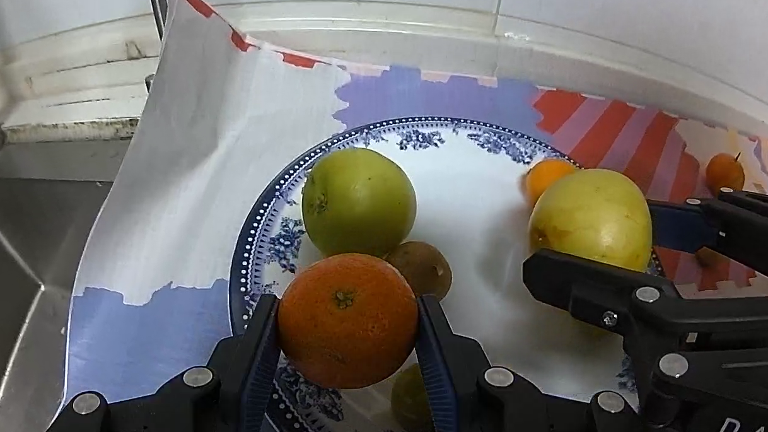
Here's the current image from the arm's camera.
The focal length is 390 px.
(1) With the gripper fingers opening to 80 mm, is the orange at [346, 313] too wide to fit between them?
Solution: no
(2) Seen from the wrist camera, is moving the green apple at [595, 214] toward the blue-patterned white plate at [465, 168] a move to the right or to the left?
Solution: left
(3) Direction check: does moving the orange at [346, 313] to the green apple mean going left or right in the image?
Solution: right
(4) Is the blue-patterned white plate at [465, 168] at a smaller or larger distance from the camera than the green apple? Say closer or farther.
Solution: farther
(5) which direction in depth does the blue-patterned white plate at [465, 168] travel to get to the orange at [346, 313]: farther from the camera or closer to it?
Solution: closer
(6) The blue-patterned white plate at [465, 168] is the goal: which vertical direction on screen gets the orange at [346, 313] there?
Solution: up
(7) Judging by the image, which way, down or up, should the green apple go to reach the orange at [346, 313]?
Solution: down
